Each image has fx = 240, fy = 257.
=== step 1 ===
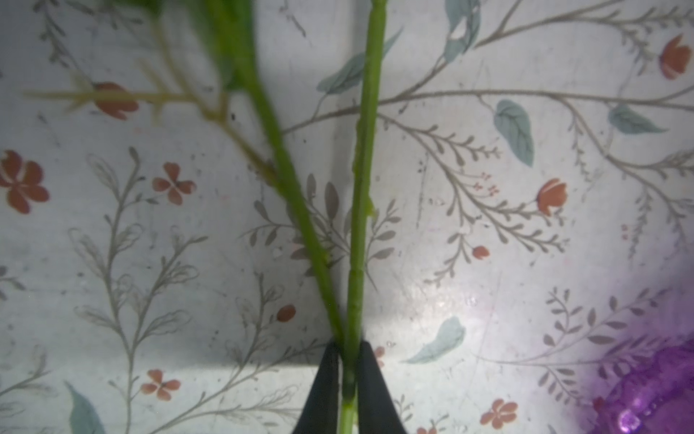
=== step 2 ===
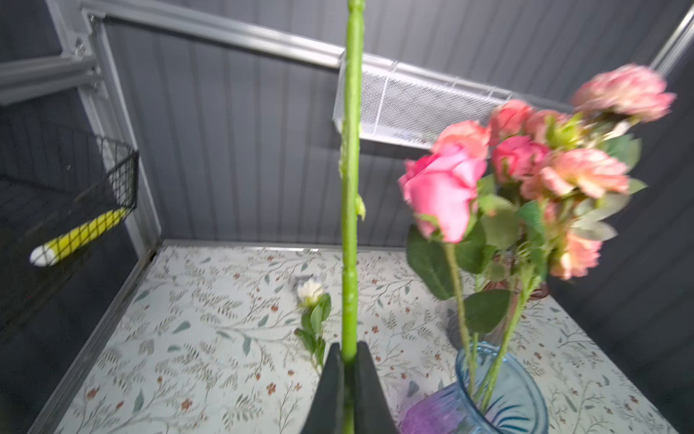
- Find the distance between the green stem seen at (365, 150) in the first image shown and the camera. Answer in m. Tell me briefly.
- 0.079 m from the camera.
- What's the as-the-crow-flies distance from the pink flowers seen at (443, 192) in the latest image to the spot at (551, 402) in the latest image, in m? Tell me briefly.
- Roughly 0.622 m.
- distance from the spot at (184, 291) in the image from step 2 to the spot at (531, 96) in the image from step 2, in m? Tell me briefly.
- Estimated: 0.909 m.
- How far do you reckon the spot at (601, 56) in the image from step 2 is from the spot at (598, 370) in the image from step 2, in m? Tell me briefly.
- Around 0.693 m.
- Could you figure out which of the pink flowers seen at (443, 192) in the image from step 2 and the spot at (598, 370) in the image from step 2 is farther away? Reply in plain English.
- The spot at (598, 370) in the image from step 2, I'd say.
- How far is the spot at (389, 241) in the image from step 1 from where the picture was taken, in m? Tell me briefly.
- Roughly 0.087 m.
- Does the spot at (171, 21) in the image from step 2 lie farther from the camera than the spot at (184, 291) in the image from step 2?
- no
